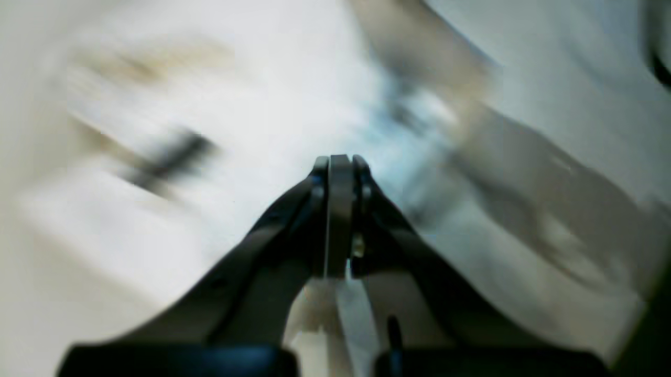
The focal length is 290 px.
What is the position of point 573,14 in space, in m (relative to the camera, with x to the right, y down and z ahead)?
(0.222, -0.169, 0.267)

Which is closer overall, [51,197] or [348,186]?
[348,186]

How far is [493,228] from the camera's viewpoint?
19.5 cm

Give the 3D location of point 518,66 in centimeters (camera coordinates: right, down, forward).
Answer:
(15.1, -10.7, 24.1)

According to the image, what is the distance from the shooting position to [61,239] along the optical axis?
169 millimetres

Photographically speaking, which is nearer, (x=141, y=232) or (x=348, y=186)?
(x=348, y=186)

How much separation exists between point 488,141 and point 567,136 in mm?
70

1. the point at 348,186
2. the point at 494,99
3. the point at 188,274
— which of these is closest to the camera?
the point at 348,186

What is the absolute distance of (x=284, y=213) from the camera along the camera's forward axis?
8.7 centimetres

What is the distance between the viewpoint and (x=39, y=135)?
7.43 inches

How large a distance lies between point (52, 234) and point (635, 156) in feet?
1.382

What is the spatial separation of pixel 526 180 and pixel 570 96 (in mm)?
96

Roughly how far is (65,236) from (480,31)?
0.342 m

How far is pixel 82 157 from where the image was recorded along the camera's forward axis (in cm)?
18.3

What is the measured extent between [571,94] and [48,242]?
0.394m

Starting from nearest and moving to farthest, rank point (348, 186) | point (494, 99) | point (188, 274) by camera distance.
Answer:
point (348, 186), point (188, 274), point (494, 99)

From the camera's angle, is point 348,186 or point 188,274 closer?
point 348,186

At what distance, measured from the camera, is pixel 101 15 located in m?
0.215

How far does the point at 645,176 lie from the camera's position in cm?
22.2

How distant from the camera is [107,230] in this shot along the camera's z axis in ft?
0.559

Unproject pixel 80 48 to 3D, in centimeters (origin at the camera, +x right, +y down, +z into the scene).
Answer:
(-19.2, -10.5, 20.6)

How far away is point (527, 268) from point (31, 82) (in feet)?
1.219

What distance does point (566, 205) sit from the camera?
0.681 ft
